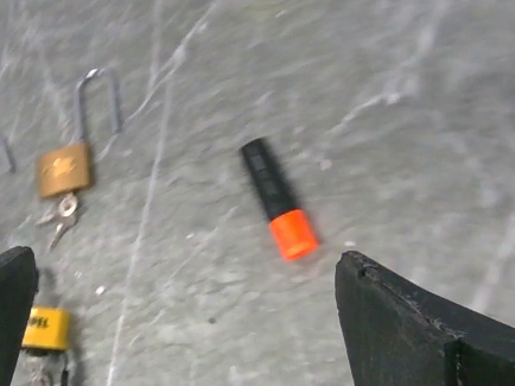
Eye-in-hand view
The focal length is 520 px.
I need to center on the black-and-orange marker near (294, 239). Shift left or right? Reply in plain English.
In this image, the black-and-orange marker sits on the gripper's right.
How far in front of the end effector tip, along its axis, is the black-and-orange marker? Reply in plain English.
Looking down the gripper's axis, the fingertips are behind the black-and-orange marker by 149 millimetres.
